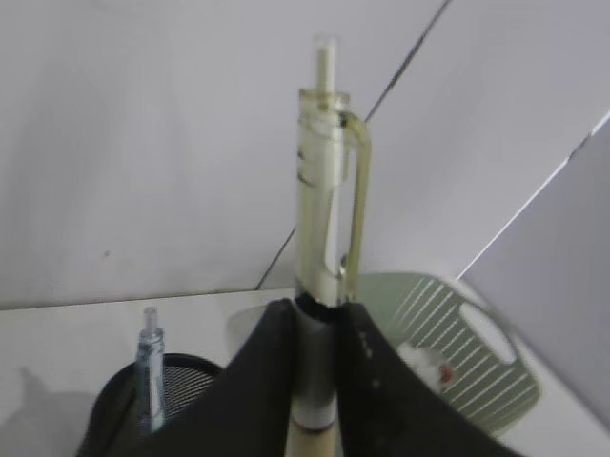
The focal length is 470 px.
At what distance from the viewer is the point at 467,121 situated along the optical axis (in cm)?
45.6

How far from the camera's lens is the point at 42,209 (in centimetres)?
29.3

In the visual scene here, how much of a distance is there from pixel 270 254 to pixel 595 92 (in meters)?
0.42

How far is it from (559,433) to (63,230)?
21.31 inches

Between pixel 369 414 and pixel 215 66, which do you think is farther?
pixel 215 66

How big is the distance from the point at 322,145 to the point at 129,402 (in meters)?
0.18

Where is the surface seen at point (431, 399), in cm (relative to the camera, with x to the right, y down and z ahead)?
(2.0, 3.0, 7.6)

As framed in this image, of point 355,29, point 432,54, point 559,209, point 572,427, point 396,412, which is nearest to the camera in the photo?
point 396,412

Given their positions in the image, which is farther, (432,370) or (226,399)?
(432,370)

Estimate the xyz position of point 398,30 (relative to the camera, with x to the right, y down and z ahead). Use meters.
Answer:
(0.066, -0.127, 0.332)

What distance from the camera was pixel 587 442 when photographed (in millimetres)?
538

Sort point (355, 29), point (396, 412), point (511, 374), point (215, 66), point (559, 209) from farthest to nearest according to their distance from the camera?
point (559, 209), point (511, 374), point (355, 29), point (215, 66), point (396, 412)

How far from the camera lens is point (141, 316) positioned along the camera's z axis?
0.38 metres

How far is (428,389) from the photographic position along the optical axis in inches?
3.13

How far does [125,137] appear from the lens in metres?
0.29

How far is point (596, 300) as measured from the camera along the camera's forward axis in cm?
59.2

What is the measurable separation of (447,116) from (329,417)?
0.37m

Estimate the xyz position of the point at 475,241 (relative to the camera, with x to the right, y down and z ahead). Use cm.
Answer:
(24.5, 4.3, 67.8)

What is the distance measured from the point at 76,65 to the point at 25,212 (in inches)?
4.03

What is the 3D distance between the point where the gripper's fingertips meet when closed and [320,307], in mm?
18

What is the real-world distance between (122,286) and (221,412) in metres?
0.33

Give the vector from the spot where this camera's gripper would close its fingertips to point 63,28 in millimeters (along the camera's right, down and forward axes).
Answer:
(-121, -125, 110)

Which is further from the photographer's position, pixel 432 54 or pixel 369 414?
pixel 432 54

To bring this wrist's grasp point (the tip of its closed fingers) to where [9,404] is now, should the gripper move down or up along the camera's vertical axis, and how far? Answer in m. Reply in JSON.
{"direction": "down", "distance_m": 0.078}

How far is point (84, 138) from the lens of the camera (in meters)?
0.28

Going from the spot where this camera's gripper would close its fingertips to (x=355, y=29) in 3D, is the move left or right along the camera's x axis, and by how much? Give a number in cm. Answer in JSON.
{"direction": "right", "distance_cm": 3.1}

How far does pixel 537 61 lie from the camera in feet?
1.45
